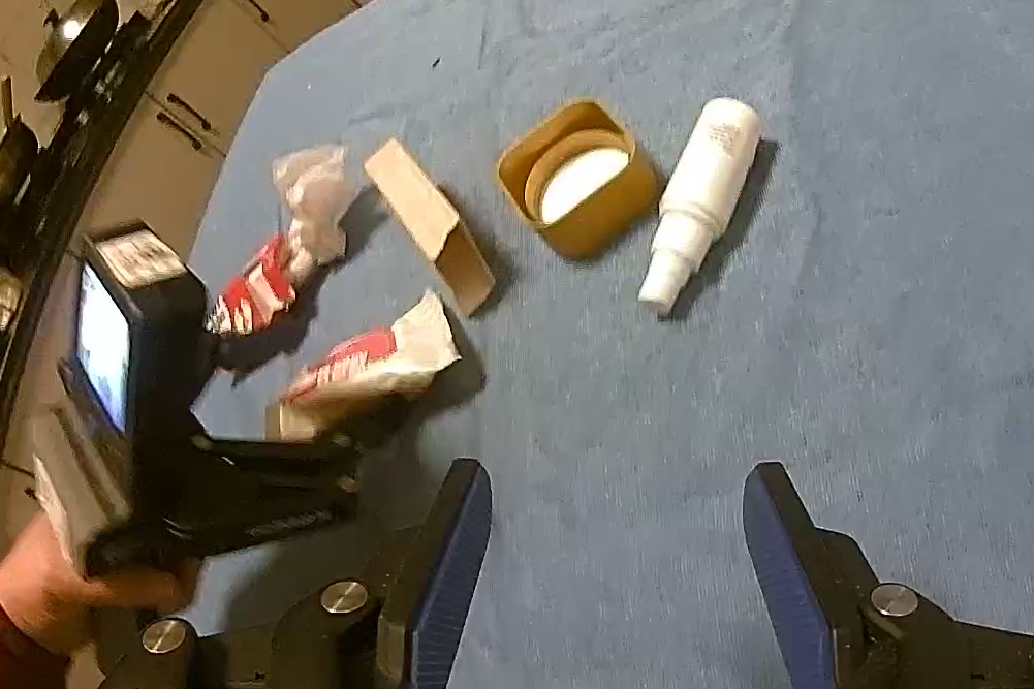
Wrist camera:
closer to camera (the tan box at pixel (416, 200) vs the white bottle at pixel (715, 163)): The white bottle.
grip width for the white bottle at pixel (715, 163): 3.0cm.
